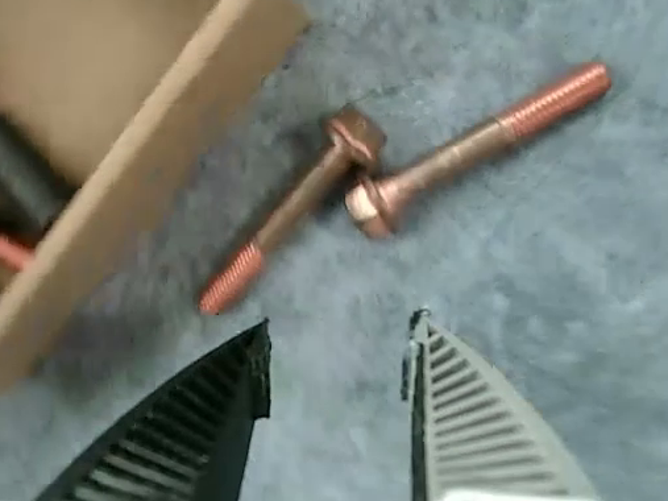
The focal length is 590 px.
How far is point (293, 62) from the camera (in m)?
0.170
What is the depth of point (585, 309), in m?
0.166
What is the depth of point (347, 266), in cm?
17.7
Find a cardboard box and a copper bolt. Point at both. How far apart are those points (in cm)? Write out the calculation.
Cardboard box: pixel (123, 46), depth ≈ 17.6 cm
Copper bolt: pixel (374, 202), depth ≈ 15.8 cm
Gap across the image ≈ 8.6 cm
Depth gap = 17.6 - 15.8 = 1.8 cm
Distance = √(gap across the image² + depth gap²) = √(8.6² + 1.8²) = 8.8 cm
